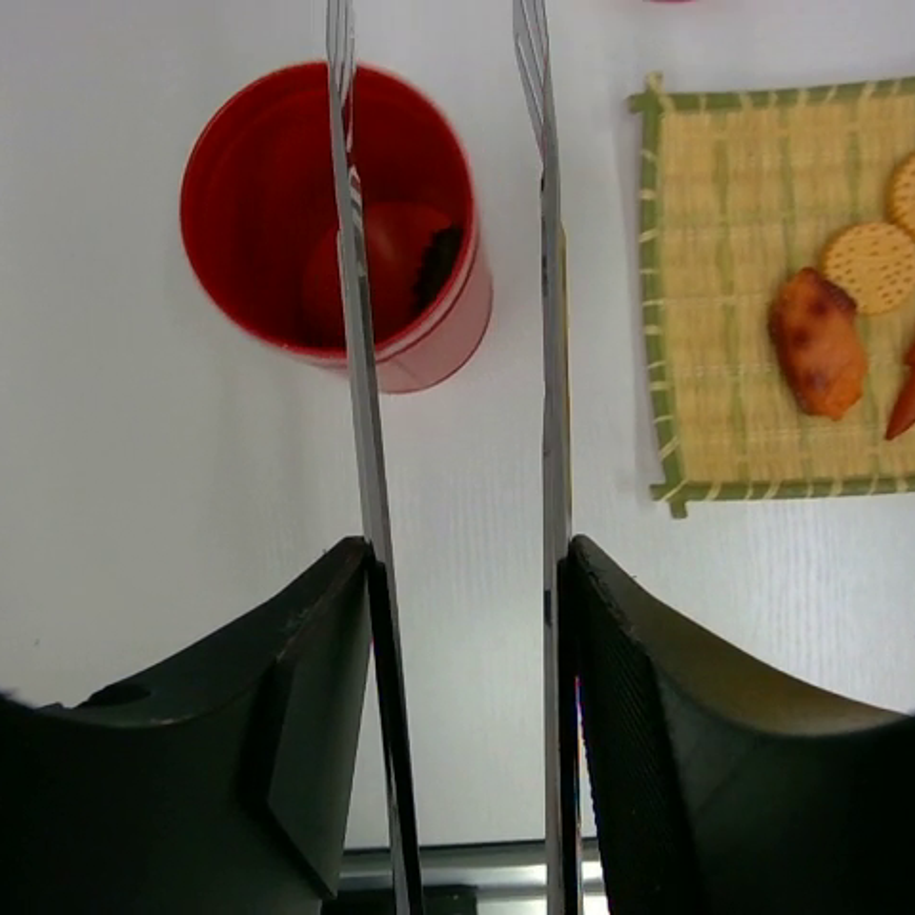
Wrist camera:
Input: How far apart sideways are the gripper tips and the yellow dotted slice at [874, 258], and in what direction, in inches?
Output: right 8.1 inches
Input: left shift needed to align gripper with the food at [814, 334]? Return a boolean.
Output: false
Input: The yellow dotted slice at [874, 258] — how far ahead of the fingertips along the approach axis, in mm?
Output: approximately 239 millimetres
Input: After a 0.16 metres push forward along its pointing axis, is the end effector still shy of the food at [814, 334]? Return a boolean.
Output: true
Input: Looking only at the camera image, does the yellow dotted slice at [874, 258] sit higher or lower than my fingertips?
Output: higher
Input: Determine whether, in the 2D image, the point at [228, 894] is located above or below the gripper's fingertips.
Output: below
